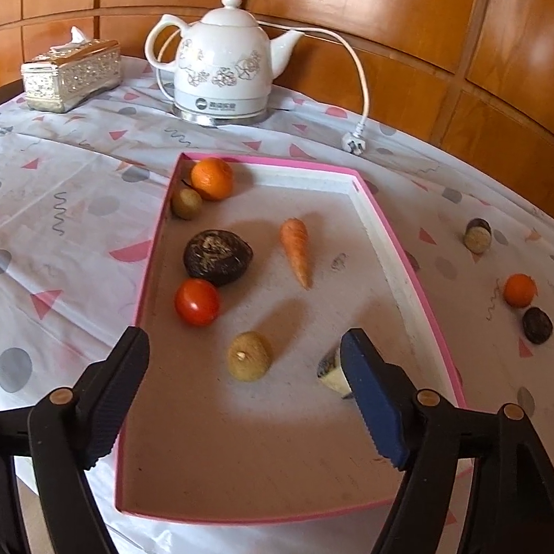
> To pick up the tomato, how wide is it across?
About 27 mm
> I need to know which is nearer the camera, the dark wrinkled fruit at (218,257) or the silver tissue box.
The dark wrinkled fruit
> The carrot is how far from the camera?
About 249 mm
